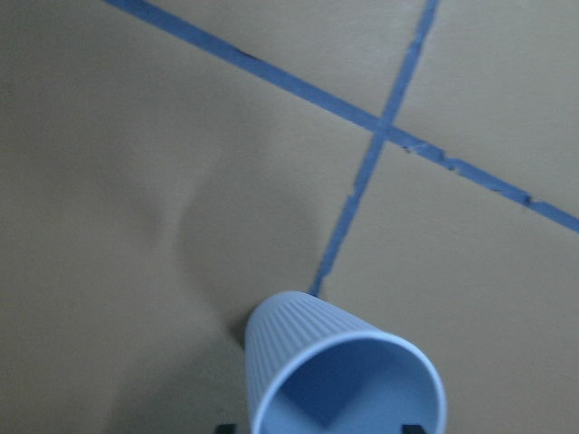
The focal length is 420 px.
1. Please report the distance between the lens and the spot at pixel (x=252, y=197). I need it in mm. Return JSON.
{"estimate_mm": 282}
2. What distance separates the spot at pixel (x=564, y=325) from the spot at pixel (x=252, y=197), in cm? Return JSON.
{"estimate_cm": 30.7}
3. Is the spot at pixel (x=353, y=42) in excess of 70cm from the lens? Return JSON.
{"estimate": false}
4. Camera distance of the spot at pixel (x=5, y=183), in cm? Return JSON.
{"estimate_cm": 24.2}
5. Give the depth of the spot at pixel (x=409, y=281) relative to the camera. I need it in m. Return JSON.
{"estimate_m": 0.322}
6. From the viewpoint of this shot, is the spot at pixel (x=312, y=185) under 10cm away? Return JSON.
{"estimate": false}
